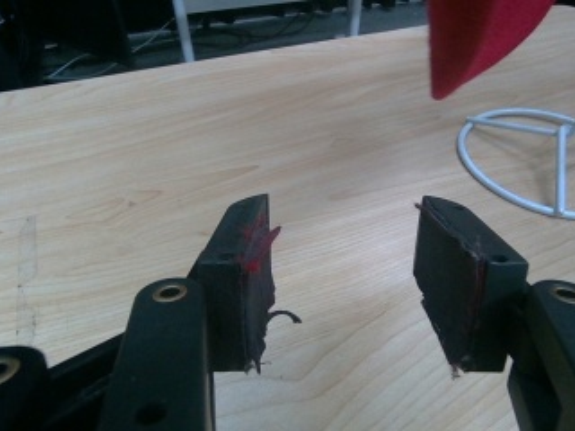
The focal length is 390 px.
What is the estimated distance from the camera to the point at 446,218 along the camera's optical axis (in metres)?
0.089

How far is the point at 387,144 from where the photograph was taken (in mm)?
317

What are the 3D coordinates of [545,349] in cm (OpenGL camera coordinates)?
(4.1, -2.1, -6.0)

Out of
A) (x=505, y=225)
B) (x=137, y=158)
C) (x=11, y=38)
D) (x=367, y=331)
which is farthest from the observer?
(x=11, y=38)

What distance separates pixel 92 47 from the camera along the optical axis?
1530mm

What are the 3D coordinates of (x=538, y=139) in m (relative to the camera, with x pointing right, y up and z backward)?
(0.214, 0.065, -0.320)

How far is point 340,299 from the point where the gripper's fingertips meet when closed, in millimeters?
115

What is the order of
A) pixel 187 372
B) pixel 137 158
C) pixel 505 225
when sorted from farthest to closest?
pixel 137 158 > pixel 505 225 > pixel 187 372

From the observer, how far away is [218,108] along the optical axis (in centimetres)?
35.6

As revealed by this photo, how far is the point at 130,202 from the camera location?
0.273 metres

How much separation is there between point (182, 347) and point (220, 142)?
27.3 cm

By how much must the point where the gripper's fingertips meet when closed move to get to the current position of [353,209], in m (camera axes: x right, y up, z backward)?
(0.029, 0.006, -0.154)

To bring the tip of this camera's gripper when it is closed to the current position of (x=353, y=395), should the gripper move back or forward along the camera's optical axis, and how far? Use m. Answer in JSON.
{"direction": "forward", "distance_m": 0.068}

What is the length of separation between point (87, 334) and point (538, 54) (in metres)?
0.527

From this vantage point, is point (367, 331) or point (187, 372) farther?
point (367, 331)

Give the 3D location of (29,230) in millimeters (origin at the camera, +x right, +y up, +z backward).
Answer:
(-163, -10, -255)

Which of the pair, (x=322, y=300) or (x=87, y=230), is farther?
(x=87, y=230)

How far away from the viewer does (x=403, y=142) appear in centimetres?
31.8

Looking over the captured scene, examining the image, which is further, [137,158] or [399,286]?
[137,158]

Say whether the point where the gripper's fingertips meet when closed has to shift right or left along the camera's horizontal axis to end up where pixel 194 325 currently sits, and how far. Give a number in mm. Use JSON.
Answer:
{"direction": "left", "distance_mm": 31}

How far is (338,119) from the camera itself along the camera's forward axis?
13.51 inches

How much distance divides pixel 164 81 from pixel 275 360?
0.308m

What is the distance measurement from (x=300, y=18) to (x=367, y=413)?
7.183 ft

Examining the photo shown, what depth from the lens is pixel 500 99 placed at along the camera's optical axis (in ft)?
1.206

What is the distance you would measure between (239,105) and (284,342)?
9.29 inches

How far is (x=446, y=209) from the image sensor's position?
0.092 m

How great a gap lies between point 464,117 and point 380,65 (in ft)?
0.394
